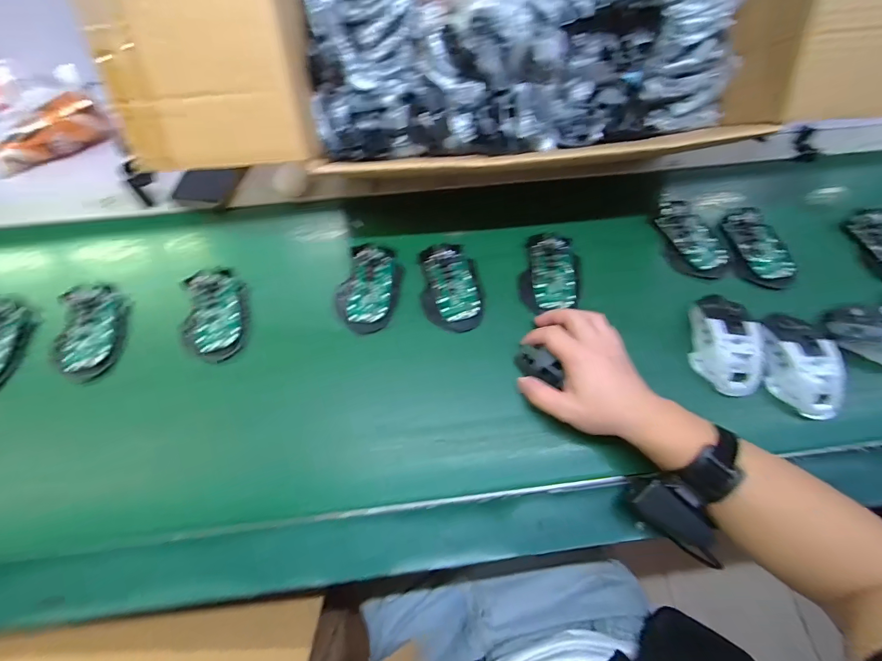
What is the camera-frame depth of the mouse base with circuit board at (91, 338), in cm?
45.7
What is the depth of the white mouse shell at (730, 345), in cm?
44.3
